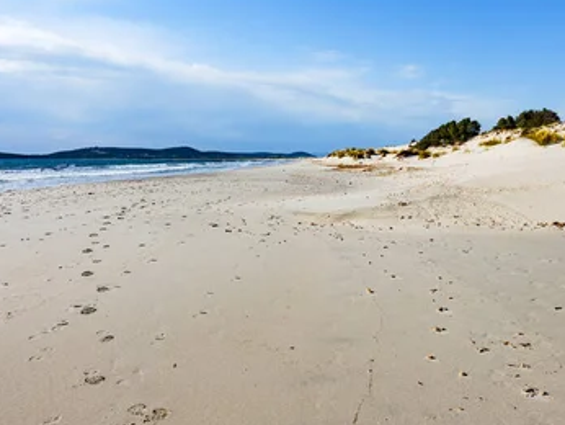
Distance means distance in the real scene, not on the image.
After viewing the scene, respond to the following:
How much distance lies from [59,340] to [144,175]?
31654 millimetres

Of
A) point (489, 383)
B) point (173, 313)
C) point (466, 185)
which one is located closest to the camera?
point (489, 383)

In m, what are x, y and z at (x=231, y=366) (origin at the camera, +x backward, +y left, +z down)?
(-4.31, 0.44, 1.38)

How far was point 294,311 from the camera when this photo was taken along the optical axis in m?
5.62

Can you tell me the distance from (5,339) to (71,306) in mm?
955

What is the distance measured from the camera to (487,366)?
404 cm

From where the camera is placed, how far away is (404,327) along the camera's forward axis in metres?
5.00

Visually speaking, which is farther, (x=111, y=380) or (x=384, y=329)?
(x=384, y=329)

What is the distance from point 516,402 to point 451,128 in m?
52.5

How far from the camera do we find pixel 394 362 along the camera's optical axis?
423cm

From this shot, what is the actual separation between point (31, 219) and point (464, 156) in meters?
29.4

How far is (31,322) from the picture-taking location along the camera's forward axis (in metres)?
5.54

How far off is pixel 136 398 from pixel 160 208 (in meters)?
11.5

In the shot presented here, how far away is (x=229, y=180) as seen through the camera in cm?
2789

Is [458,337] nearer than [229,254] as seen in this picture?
Yes

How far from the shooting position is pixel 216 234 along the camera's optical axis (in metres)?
10.3

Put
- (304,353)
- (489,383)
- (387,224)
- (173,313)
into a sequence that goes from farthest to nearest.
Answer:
(387,224)
(173,313)
(304,353)
(489,383)

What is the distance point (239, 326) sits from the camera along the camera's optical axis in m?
5.24

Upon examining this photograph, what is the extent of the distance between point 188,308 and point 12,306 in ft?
7.26

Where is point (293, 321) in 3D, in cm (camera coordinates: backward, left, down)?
(-532, -15, 123)

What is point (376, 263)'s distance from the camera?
762 centimetres

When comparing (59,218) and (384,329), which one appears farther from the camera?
(59,218)

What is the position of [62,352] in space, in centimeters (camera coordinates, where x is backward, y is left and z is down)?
(-478, 212, 133)
